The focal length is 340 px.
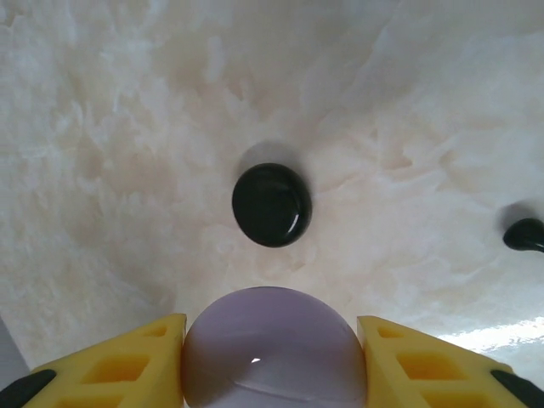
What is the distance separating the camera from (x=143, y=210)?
0.266 metres

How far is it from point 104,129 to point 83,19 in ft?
0.260

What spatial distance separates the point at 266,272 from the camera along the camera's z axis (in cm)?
22.3

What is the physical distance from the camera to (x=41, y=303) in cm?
39.9

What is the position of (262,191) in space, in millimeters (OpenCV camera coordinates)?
(-6, -9, 185)

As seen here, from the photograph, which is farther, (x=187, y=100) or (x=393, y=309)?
(x=187, y=100)

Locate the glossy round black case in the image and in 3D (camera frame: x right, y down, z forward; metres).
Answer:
(272,205), at (0.000, -0.001, 0.184)

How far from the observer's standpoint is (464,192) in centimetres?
15.5

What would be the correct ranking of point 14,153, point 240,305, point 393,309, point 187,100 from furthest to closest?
point 14,153, point 187,100, point 393,309, point 240,305

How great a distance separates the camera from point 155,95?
0.229m

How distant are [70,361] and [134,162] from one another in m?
0.211

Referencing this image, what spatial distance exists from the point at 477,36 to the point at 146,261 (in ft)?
0.871

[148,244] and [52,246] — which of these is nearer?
[148,244]

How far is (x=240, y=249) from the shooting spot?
0.749ft

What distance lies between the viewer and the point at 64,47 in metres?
0.261

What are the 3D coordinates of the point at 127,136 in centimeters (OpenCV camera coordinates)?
(-11.0, -5.4, 25.3)

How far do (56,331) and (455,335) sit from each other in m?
0.429

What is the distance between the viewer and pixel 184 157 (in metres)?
0.231
